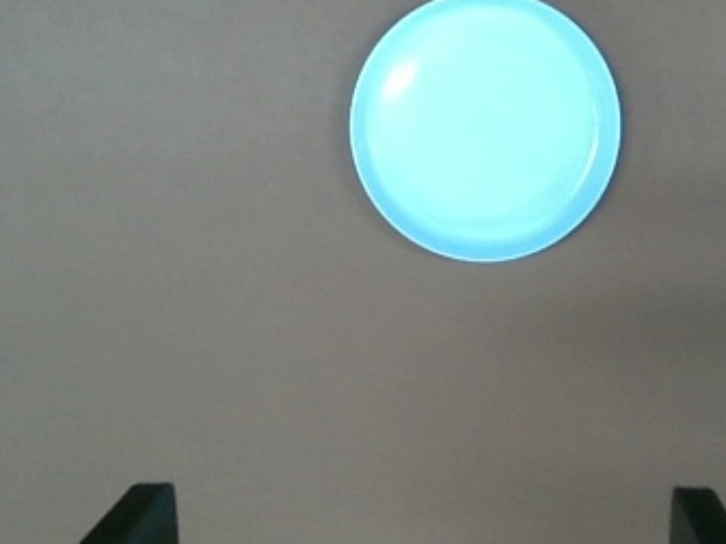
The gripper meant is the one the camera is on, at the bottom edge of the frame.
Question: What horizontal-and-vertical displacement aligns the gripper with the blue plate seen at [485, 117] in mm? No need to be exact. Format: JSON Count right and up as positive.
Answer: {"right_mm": 16, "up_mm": 95}

